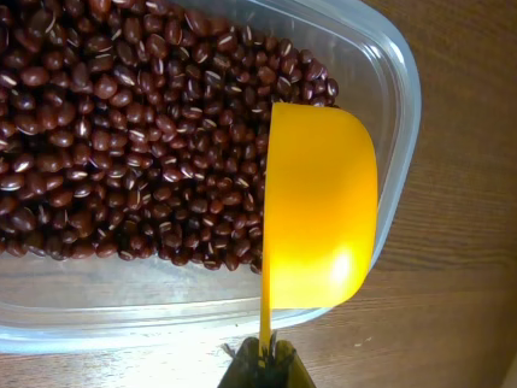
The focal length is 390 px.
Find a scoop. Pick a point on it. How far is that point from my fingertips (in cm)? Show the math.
Where the fingertips would meet: pixel (270, 358), depth ≈ 9.5 cm
Scoop: pixel (321, 160), depth ≈ 10.4 cm
Ahead = object depth - fingertip depth = 10.4 - 9.5 = 0.9 cm
Right of the fingertips ≈ 1.3 cm
Down from the fingertips ≈ -4.9 cm
Total distance = √(ahead² + right² + down²) = √(0.9² + 1.3² + (-4.9)²) = 5.1 cm
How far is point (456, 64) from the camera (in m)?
0.251
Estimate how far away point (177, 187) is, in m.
0.156
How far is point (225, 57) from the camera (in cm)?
13.8
